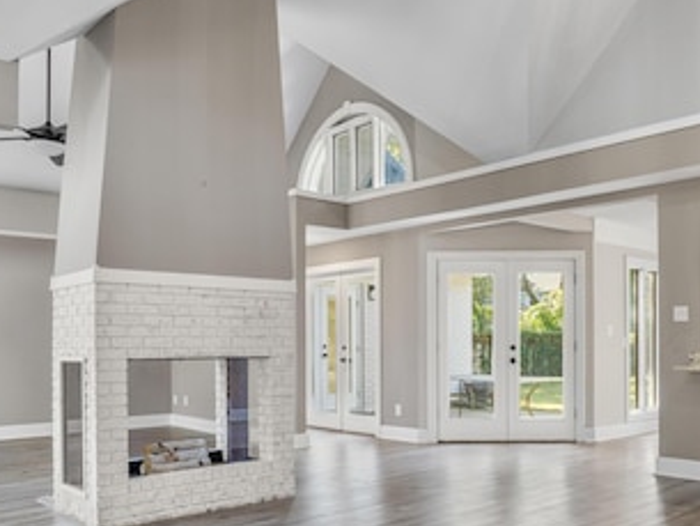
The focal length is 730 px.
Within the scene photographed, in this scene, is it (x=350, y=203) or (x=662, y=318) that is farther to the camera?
(x=350, y=203)

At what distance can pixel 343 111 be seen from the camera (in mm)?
9305

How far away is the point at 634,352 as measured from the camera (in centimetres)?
843

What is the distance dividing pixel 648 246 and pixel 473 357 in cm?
258

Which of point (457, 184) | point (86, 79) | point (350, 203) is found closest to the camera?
point (86, 79)

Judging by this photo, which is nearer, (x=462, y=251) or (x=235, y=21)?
(x=235, y=21)

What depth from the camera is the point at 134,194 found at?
15.5ft

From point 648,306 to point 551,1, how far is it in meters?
4.35

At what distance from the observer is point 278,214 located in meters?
5.39

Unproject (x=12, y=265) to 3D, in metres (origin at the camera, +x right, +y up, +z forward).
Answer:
(-4.24, -0.07, 9.67)

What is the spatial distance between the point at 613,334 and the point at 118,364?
18.5ft

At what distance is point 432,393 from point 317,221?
231 cm

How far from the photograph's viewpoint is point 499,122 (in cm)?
658

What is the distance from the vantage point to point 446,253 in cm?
817

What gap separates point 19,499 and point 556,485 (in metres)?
4.01

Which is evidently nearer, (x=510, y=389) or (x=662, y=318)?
(x=662, y=318)

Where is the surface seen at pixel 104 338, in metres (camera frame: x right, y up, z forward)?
(-1.48, -0.48, 4.56)

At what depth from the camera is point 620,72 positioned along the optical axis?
615 cm

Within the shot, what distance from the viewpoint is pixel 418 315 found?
8183 millimetres

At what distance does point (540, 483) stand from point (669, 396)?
133cm

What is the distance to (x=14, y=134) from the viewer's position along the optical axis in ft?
23.2

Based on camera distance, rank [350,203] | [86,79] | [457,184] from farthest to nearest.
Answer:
1. [350,203]
2. [457,184]
3. [86,79]

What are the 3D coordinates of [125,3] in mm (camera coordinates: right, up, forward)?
(-1347, 1559, 4742)
